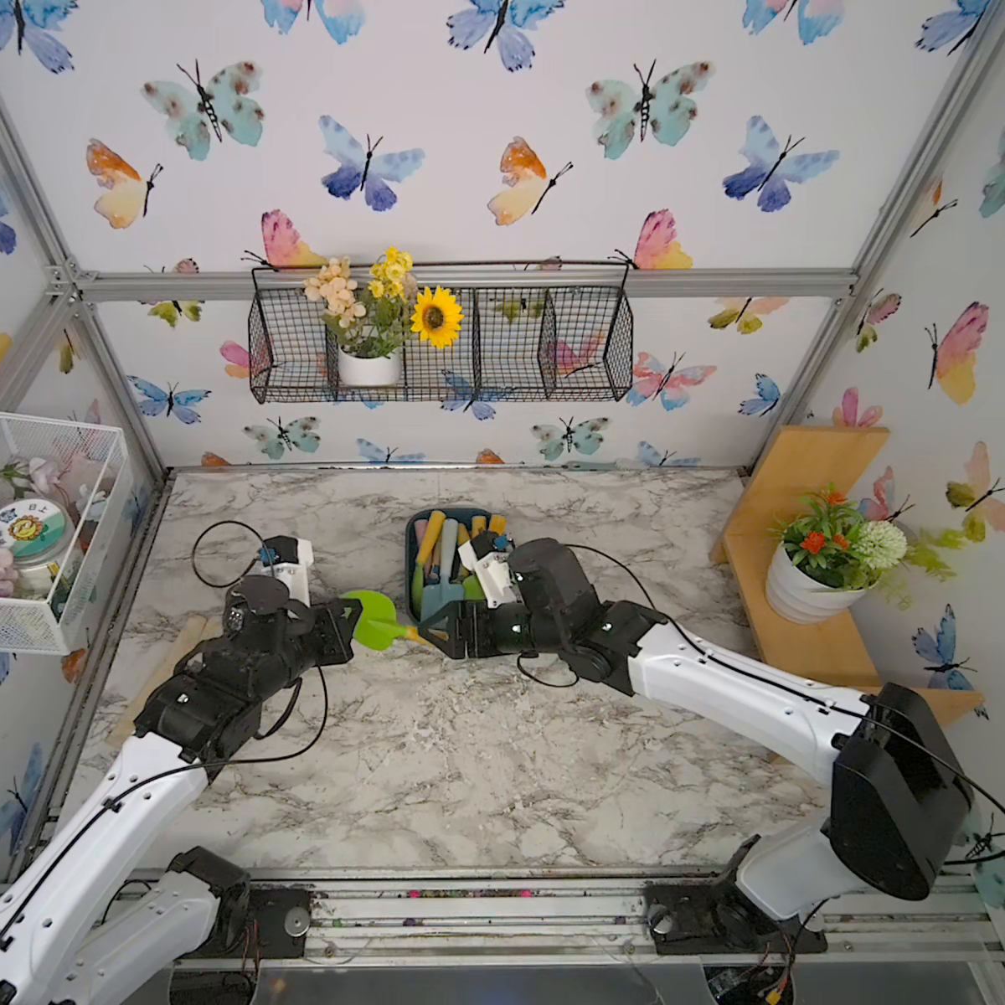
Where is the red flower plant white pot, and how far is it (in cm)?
(822, 562), 83.2 cm
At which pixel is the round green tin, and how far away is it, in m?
(34, 530), 0.667 m
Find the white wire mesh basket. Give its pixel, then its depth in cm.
(18, 547), 65.2 cm
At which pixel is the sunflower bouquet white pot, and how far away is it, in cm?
(372, 311), 88.0 cm
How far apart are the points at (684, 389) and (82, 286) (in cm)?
100.3
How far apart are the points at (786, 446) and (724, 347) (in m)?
0.246
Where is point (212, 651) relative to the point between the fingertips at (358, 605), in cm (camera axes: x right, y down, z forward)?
-10.8, 1.8, -20.0
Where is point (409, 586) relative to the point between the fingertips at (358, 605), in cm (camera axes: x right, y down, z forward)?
5.6, -0.3, 23.0
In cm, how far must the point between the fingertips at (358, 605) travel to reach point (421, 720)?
25.1
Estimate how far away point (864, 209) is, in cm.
90.3
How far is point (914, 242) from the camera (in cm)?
87.5
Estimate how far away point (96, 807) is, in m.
0.465
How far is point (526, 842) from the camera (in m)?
0.814
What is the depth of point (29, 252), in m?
0.883
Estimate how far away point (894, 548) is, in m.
0.810
